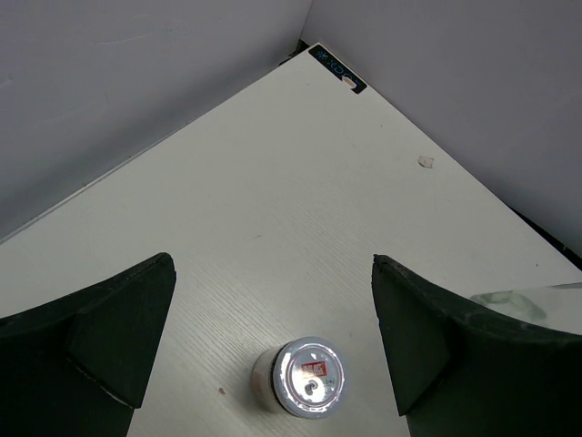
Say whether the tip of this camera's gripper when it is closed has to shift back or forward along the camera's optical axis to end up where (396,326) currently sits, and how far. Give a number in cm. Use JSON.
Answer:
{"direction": "back", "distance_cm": 3.5}

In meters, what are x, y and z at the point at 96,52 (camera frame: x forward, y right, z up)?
(0.314, -0.167, 0.151)

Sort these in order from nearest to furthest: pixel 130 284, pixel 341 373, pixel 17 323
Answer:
1. pixel 17 323
2. pixel 130 284
3. pixel 341 373

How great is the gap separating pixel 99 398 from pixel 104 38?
1.052 feet

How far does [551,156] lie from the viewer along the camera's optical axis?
51.2 centimetres

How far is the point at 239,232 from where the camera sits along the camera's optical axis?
0.417 m

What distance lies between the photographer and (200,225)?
0.407 m

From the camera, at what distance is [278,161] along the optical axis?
47.5 cm

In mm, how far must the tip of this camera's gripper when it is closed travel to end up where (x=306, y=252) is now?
284

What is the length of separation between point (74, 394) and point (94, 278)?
30.6 cm

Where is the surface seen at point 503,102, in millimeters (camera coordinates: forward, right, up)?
(501, 311, 169)

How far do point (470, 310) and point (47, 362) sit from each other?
9.4 cm

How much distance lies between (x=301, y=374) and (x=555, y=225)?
536 millimetres

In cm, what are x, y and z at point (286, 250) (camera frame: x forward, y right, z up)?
(42.5, 0.3, -3.4)

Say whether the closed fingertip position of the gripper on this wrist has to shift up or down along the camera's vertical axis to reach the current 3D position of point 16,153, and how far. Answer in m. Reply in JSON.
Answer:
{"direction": "up", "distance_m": 0.079}

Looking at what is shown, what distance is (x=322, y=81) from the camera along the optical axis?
1.852 feet

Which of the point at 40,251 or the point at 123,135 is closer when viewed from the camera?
the point at 40,251

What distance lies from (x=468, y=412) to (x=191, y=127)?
446mm

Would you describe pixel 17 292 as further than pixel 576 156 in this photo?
No

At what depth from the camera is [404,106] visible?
1.925 ft

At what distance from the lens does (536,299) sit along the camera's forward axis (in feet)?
1.693

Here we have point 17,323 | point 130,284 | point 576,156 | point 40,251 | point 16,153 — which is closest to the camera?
point 17,323

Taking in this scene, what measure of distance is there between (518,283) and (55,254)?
1.933 ft

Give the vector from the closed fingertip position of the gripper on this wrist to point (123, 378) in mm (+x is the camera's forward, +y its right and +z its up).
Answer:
(-46, -42, -29)

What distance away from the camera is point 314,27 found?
59.3 cm

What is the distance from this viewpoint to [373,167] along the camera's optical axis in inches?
20.49

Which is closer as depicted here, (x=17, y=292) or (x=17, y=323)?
(x=17, y=323)
